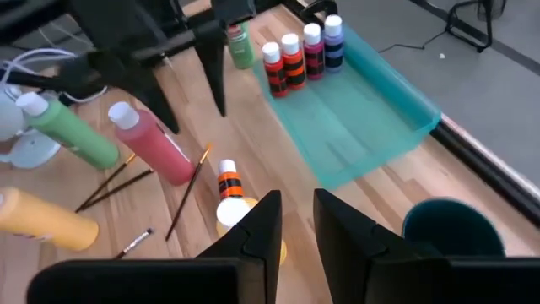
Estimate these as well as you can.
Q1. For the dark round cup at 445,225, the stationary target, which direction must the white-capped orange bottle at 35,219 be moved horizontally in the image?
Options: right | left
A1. right

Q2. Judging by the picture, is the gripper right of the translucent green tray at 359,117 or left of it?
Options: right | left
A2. left

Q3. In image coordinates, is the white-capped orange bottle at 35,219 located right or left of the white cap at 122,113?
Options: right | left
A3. left

